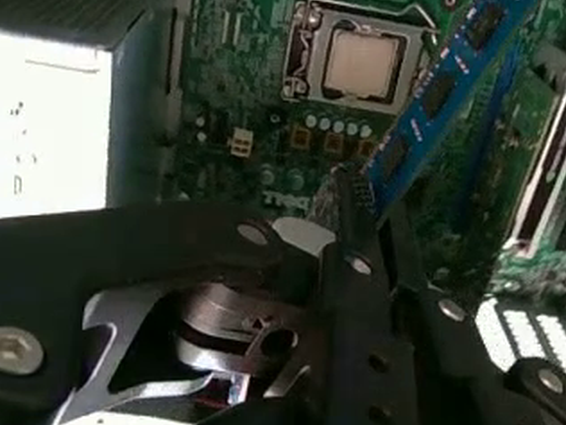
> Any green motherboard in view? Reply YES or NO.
YES
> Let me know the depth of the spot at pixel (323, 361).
About 9.3 cm
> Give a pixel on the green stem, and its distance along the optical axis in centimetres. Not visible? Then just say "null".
null
